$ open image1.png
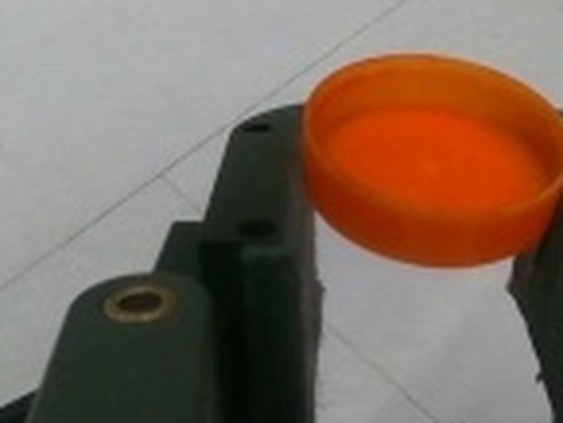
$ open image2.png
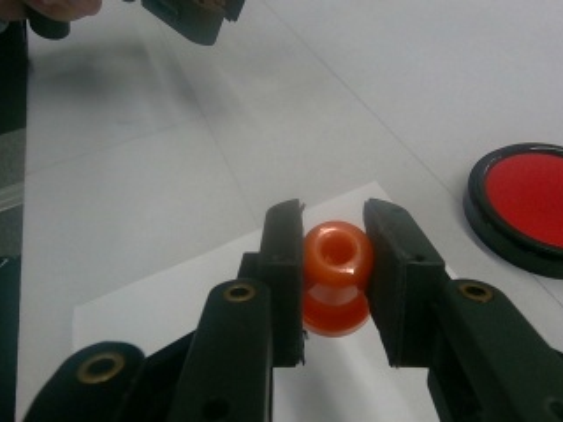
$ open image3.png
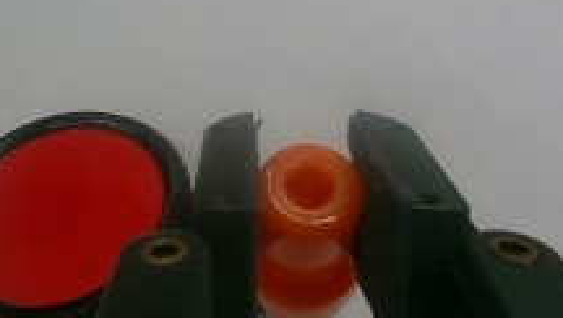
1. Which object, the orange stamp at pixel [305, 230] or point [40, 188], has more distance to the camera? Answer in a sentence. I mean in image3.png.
Of the orange stamp at pixel [305, 230] and point [40, 188], the more distant from the viewpoint is point [40, 188].
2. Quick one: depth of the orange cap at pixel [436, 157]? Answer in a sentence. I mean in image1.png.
The depth of the orange cap at pixel [436, 157] is 89 mm.
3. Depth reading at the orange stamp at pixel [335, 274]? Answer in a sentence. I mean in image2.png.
The distance between the lens and the orange stamp at pixel [335, 274] is 85 mm.
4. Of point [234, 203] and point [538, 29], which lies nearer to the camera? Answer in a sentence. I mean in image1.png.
For point [234, 203] versus point [538, 29], closer to the camera is point [234, 203].
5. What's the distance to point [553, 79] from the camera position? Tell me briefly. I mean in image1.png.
The range from the camera to point [553, 79] is 186 mm.
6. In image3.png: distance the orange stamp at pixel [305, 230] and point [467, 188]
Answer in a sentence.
Measured in 3D, the distance from the orange stamp at pixel [305, 230] to point [467, 188] is 89 mm.
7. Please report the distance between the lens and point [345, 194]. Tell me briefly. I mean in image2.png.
Point [345, 194] is at a depth of 189 mm.
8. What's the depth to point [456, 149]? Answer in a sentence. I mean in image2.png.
From the look of it, point [456, 149] is 202 mm from the camera.
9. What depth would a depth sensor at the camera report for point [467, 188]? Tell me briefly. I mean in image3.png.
Looking through the camera, point [467, 188] is about 165 mm away.
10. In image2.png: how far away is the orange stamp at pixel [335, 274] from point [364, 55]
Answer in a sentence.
Going straight from point [364, 55] to the orange stamp at pixel [335, 274] covers 228 mm.
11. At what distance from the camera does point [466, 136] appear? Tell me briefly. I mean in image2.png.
The depth at point [466, 136] is 207 mm.
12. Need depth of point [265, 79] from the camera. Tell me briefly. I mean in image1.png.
The camera sees point [265, 79] at a depth of 190 mm.
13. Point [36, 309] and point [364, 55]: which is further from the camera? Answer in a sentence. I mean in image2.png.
Between point [36, 309] and point [364, 55], the greater distance from the camera belongs to point [364, 55].
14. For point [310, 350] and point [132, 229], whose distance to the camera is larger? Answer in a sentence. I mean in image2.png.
Ranking point [310, 350] and point [132, 229] by depth, the farther comes out as point [132, 229].
